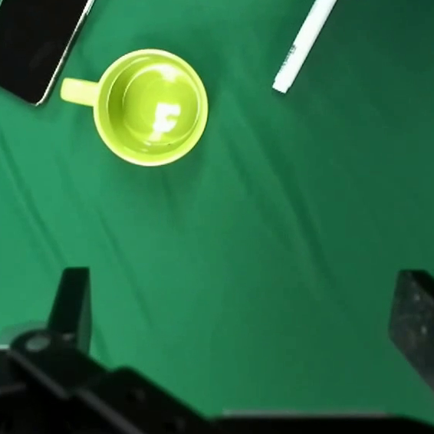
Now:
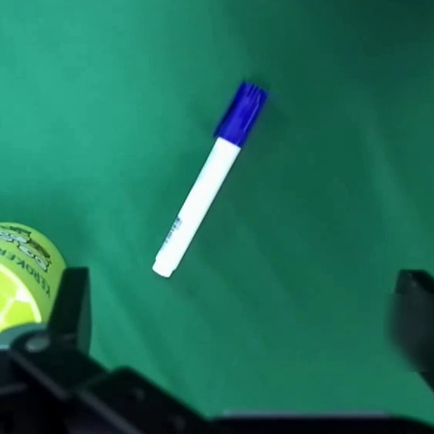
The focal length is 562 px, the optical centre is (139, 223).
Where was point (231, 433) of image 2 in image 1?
on the gripper
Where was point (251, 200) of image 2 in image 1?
[350, 31]
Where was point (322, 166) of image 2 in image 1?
[407, 1]
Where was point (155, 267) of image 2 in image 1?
[274, 85]
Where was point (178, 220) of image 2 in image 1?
[293, 47]
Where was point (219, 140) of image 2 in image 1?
out of view
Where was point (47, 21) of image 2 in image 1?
out of view
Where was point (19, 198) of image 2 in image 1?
[172, 37]
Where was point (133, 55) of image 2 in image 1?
out of view
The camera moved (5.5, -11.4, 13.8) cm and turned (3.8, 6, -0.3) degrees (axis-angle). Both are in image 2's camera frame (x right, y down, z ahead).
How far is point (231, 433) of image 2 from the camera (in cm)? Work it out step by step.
Same point in image 1: it moves with the camera, so can't triangulate
Depth ≈ 8.5 cm
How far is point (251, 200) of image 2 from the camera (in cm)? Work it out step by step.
Same point in image 1: (350, 31)
Lens distortion: small
Corrected for the turn = (350, 31) rotated by (-3.8, -6, 0.3) degrees = (283, 78)
Shift in y = 78 - 200 = -122 px
Pixels from centre = 78 - 223 = -145 px
Depth = (focal length · move down - pixels from centre · move ahead) / shift = (562 · (-11.4) - (-145) · 13.8) / (-122) = (-6406.8 - (-2001)) / (-122) = -4405.8 / (-122) = 36.1 cm
